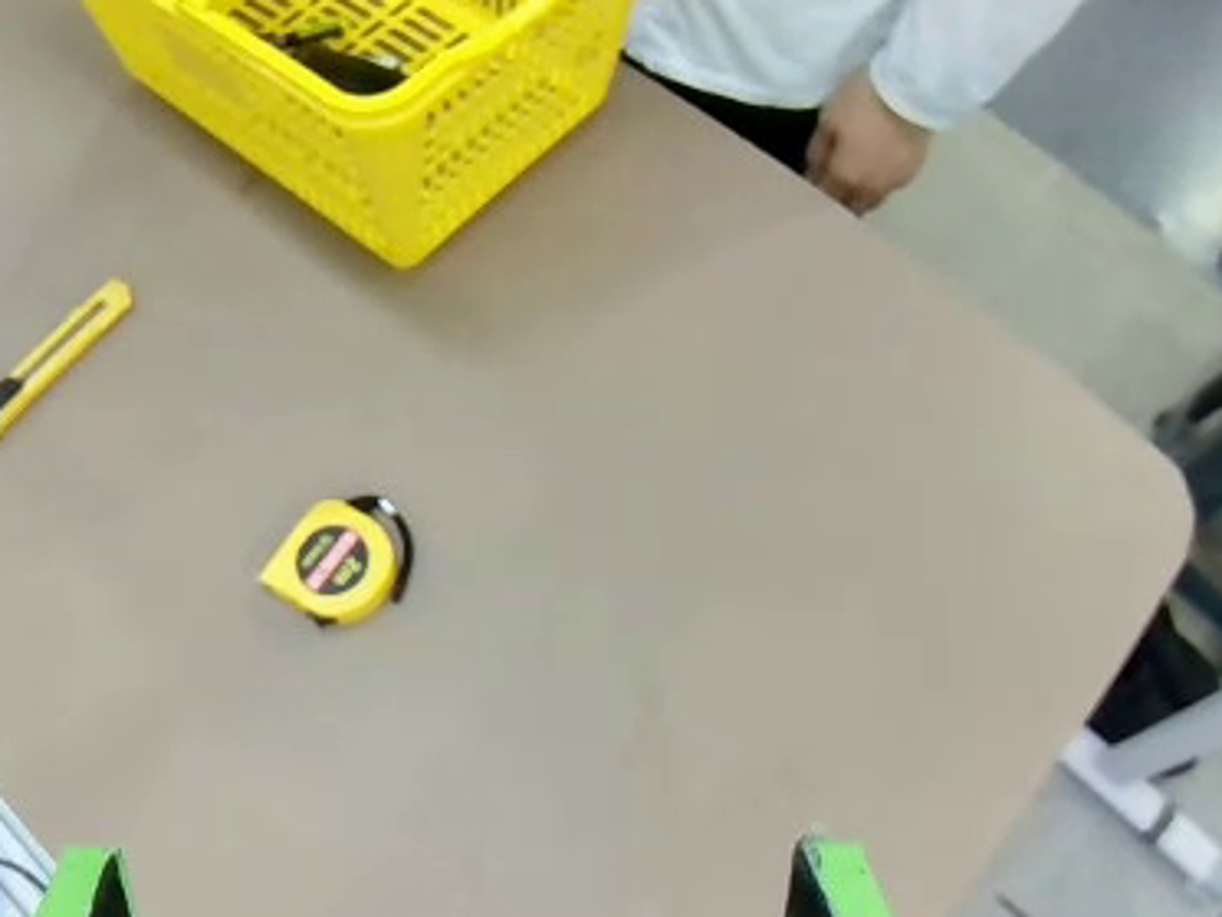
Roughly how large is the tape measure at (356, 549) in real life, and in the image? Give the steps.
Actual span ≈ 7.4 cm
Endpoints: (308, 614), (390, 504)
Span in pixels = √((390 − 308)² + (614 − 504)²) = 137 px
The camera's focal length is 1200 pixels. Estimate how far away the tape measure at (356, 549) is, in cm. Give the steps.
Depth = focal length × actual span ÷ span in pixels = 1200 × 7.4 ÷ 137 = 64.8 cm
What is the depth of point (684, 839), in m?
0.567
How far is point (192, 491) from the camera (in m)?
0.655
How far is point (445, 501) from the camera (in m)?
0.643
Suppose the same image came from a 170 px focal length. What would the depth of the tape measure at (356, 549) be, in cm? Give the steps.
Depth = focal length × actual span ÷ span in pixels = 170 × 7.4 ÷ 137 = 9.2 cm
